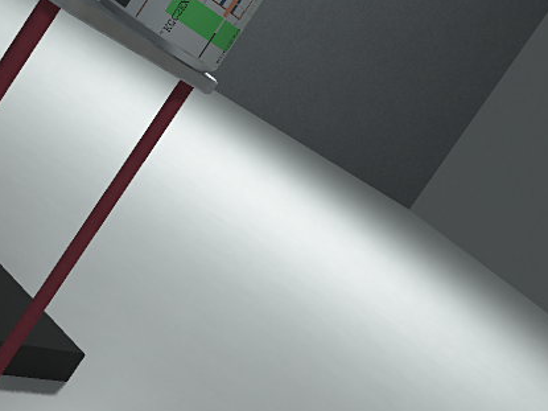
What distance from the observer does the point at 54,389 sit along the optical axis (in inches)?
25.98

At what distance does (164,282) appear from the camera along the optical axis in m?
1.06

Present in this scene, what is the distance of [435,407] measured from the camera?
132.2 cm

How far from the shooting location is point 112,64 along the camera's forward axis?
2776 mm

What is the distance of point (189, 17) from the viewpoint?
17.76 inches

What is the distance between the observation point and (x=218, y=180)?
78.79 inches

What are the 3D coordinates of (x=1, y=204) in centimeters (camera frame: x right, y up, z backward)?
(-25.5, 0.1, -96.0)

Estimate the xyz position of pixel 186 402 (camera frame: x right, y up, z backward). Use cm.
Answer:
(-6.8, -15.3, -78.3)

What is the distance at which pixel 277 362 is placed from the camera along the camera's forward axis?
1.05 meters

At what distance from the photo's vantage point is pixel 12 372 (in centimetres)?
63.7

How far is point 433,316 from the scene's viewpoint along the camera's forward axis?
7.087ft
